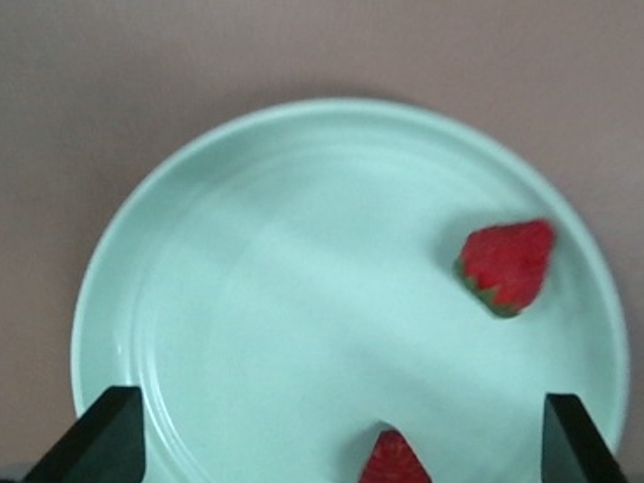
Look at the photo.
[request] What's the remaining forward stroke to the plate near <270, 287>? In mm, please. A rough figure will do. Reply in plain English.
[reply] Ignoring sideways offset, the plate near <270, 287> is ahead of the fingertips along the approach axis by 97 millimeters.
[request] Looking at this frame, should the TCP go left to align with the plate near <270, 287>? Return a boolean.
[reply] true
[request] For alignment with the strawberry near <504, 258>, what lateral step should the arm take? In mm, please. A rough figure will do. Reply in plain English.
[reply] Centering the tool tip on the strawberry near <504, 258> calls for a sideways translation of 51 millimeters right.
[request] Vertically, in the tool's frame, how far is it from the tool tip's line to the plate near <270, 287>? In mm, please. A rough figure will do. Reply in plain English.
[reply] In the end effector frame, the vertical misalignment between the approach axis and the plate near <270, 287> is 10 millimeters up.
[request] please estimate depth for the strawberry near <504, 258>
In mm, please. A rough figure will do. Reply in plain English.
[reply] The strawberry near <504, 258> has a depth from the camera of 234 millimeters.
[request] In the gripper frame, how far must I translate up or down so I'm aligned with the strawberry near <504, 258>? In mm, please. A rough figure will do. Reply in plain English.
[reply] Relative to where the jaws point in the wrist view, the strawberry near <504, 258> is 27 millimeters up.
